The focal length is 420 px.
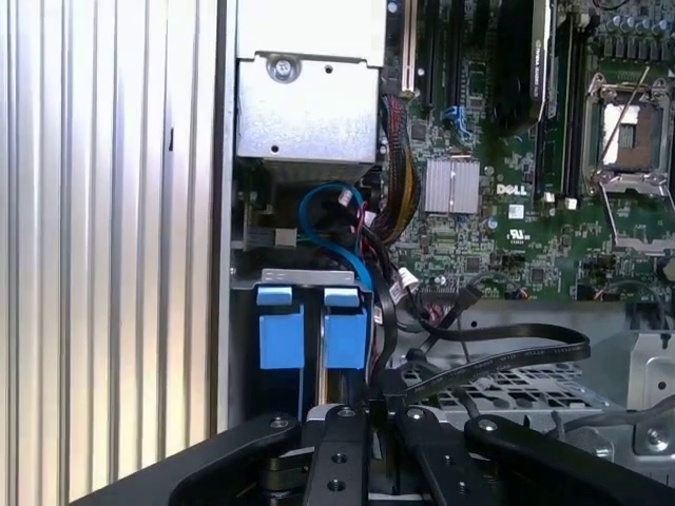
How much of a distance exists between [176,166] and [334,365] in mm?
231

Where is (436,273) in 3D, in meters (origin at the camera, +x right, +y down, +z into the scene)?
(0.080, 0.013, 0.344)

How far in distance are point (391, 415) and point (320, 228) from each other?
0.161m

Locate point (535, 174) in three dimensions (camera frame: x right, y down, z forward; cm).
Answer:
(16.4, -6.9, 34.5)

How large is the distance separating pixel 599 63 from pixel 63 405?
0.528 meters

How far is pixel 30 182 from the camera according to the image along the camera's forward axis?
32.9cm

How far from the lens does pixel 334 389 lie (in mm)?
210

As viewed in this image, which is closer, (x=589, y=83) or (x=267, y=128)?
(x=267, y=128)

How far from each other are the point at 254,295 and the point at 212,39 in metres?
0.251

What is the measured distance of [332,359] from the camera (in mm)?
202

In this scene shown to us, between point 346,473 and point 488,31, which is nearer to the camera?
point 346,473

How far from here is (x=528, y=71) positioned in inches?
10.65

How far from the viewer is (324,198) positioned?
0.268 meters

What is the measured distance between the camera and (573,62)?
328 mm

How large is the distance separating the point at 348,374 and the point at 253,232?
0.282 feet

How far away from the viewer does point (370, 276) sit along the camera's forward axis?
0.249 m

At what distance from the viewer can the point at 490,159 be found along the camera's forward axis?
0.342 metres

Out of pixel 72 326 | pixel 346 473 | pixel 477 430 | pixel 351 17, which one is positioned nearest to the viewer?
pixel 346 473

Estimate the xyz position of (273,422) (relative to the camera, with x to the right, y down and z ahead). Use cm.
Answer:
(-1.7, 4.4, 11.1)

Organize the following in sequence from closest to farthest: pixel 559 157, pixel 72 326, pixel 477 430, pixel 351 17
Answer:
1. pixel 477 430
2. pixel 351 17
3. pixel 559 157
4. pixel 72 326

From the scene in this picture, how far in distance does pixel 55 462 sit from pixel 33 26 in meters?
0.352

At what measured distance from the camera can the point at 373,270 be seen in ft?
0.833

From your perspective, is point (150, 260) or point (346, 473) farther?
point (150, 260)
